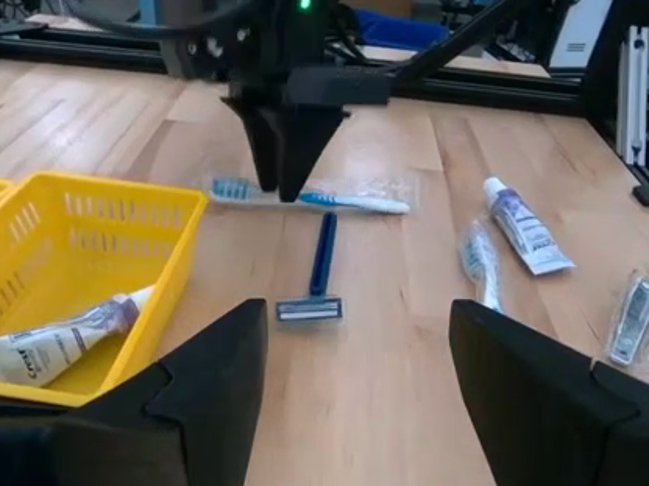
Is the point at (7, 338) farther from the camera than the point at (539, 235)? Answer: No
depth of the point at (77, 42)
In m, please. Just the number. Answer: 0.623
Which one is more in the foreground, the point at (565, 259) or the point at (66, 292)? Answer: point at (66, 292)
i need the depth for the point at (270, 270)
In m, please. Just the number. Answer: 0.344
